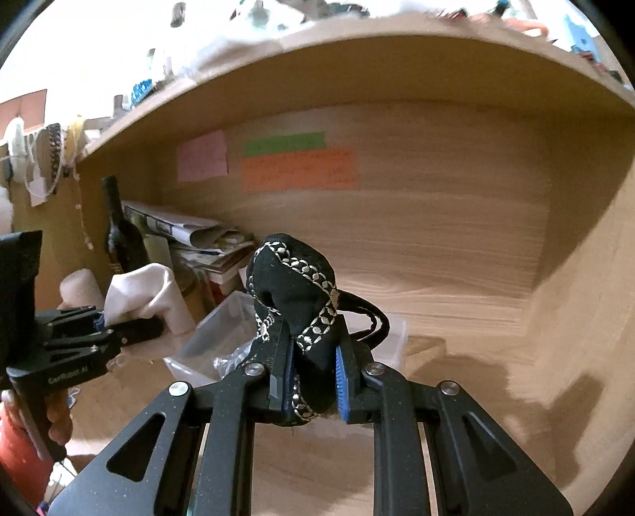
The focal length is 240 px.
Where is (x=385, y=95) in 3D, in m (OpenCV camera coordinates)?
(0.087, -0.196, 0.230)

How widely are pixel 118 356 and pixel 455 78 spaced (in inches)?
14.29

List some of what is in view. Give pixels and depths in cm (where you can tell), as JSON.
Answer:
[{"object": "wooden shelf", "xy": [397, 51]}, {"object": "white pouch", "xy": [142, 293], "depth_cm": 15.2}, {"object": "clear plastic bin", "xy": [214, 329]}]

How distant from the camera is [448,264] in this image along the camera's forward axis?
333 millimetres

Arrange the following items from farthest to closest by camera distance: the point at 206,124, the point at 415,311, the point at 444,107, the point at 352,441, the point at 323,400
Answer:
the point at 415,311
the point at 206,124
the point at 444,107
the point at 352,441
the point at 323,400

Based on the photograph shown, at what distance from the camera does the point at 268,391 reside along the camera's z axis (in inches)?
2.71

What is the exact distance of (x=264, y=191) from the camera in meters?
0.400

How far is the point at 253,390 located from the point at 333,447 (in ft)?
0.687

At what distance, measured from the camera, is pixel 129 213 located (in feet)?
1.165

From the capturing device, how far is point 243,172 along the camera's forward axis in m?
0.398

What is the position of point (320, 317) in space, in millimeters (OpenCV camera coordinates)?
(3, 23, 99)

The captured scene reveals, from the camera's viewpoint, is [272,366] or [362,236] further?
[362,236]

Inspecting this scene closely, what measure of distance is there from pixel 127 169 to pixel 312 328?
53.9 cm

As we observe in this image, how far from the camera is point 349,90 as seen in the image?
21.4 cm

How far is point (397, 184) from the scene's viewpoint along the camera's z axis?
316 mm

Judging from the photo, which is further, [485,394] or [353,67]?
[485,394]

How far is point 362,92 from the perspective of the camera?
0.222 metres

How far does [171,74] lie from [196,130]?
0.172 m
